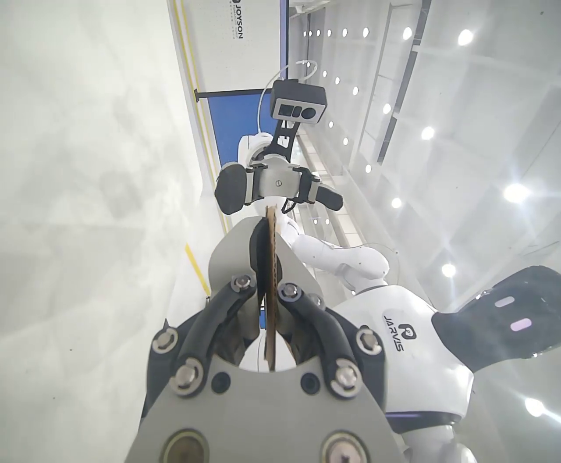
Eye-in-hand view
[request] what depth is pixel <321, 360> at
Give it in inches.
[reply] approximately 2.5in
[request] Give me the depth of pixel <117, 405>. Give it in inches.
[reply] approximately 9.4in
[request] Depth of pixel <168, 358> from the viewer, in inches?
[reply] approximately 2.6in
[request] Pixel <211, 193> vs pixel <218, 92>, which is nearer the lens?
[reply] pixel <218, 92>
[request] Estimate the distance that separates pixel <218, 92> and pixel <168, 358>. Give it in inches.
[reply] approximately 123.8in
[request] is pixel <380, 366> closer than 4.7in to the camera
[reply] yes
